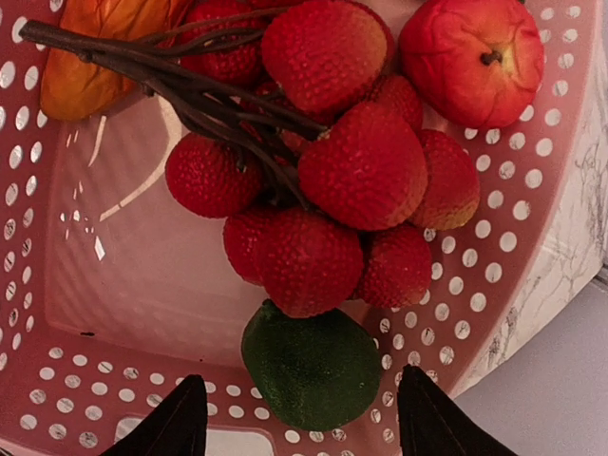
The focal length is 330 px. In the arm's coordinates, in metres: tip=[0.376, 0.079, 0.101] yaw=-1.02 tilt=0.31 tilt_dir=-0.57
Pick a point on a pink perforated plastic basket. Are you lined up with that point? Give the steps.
Pink perforated plastic basket: pixel (108, 261)
Where the gripper would land: (266, 309)
Error right in the picture ≈ -0.074 m
Error up in the picture ≈ 0.016 m
Picture right, in the arm's axes = (cos(yaw), sin(yaw)) = (cos(-1.02), sin(-1.02)) = (0.523, -0.852)
Picture up, in the arm's axes = (-sin(yaw), cos(yaw)) = (0.852, 0.523)
Move = error right × picture right + error up × picture up = -0.074 × (0.523, -0.852) + 0.016 × (0.852, 0.523) = (-0.025, 0.071) m
Target = tip + move = (0.376, 0.079) + (-0.025, 0.071) = (0.351, 0.150) m
Distance to move = √((-0.025)² + 0.071²) = 0.075 m
Lined up (within 0.02 m)? 0.075 ≥ 0.02, so no
